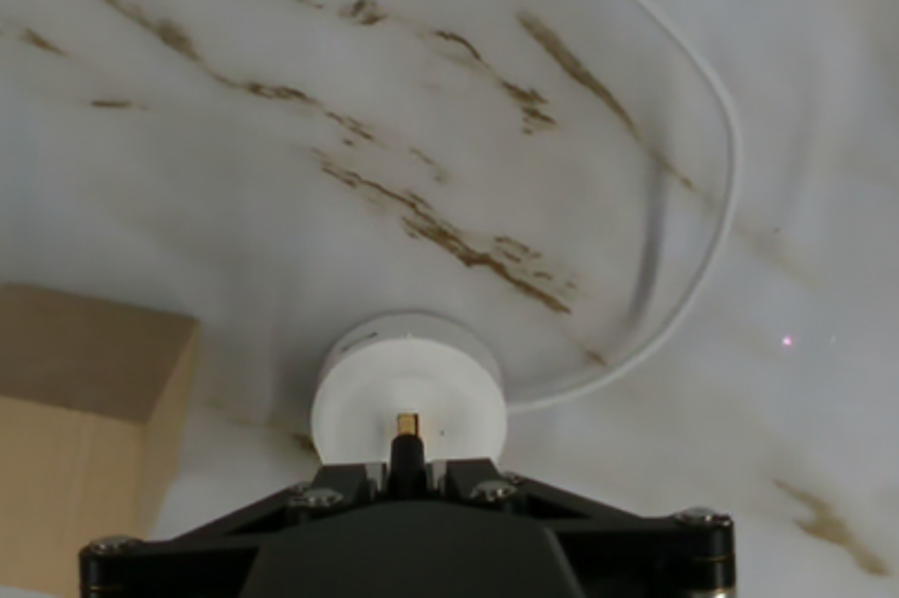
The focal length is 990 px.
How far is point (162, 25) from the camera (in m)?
0.277
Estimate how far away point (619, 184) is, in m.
0.292
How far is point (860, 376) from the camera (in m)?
0.314
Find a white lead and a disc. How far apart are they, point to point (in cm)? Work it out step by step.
White lead: pixel (734, 182), depth ≈ 29.0 cm
Disc: pixel (407, 382), depth ≈ 29.4 cm
Gap across the image ≈ 11.2 cm
Depth gap = 29.4 − 29.0 = 0.4 cm
Straight-line distance = √(gap across the image² + depth gap²) = √(11.2² + 0.4²) = 11.2 cm
